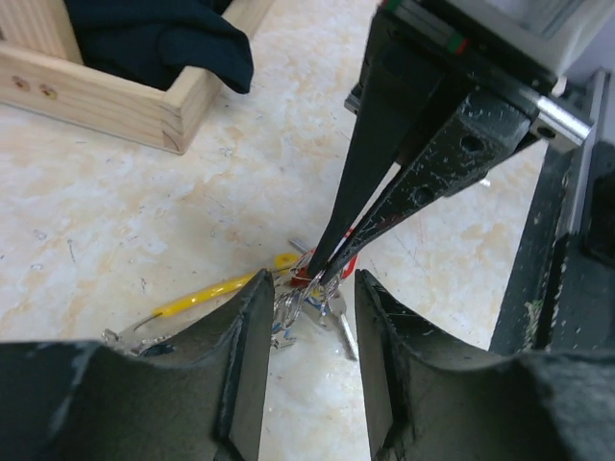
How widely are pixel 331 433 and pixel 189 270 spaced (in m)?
0.142

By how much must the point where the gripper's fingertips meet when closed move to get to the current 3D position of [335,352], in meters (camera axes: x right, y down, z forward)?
(0.015, 0.063, 0.104)

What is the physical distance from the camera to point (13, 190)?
0.890 ft

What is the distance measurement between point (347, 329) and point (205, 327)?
0.187 m

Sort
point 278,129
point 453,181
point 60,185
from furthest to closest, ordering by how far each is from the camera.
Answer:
point 278,129 → point 60,185 → point 453,181

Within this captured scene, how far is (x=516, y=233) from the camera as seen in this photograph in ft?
1.147

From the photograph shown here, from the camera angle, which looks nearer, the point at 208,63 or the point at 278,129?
the point at 208,63

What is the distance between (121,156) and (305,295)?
0.647ft

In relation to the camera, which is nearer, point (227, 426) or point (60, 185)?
point (227, 426)

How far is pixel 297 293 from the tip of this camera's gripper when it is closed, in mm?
95

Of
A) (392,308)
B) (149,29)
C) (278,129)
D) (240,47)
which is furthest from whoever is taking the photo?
(278,129)

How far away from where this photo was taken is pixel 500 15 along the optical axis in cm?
10.9

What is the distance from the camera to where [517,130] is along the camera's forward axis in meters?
0.116

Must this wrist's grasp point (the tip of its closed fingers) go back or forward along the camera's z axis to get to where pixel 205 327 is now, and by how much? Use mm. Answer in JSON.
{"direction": "back", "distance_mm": 61}

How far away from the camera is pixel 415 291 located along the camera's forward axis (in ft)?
0.962

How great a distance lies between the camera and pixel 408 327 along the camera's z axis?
90 millimetres

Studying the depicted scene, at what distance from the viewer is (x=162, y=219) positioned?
0.283 metres

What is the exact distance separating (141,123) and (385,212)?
0.752 ft

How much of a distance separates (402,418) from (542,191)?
43.3 cm

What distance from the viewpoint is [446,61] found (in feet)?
0.380

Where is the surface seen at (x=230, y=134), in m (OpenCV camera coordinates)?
(-0.076, -0.089, 0.346)

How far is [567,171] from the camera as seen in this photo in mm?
449

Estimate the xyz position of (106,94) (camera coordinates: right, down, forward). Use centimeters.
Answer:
(-15.6, -10.3, 28.2)

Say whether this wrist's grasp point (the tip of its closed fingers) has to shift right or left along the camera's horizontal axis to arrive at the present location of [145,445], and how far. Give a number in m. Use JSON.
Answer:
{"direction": "left", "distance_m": 0.021}

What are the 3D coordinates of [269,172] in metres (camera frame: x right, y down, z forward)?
(-0.038, -0.052, 0.331)

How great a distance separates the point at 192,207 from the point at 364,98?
197 millimetres

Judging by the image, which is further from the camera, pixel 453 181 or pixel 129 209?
pixel 129 209
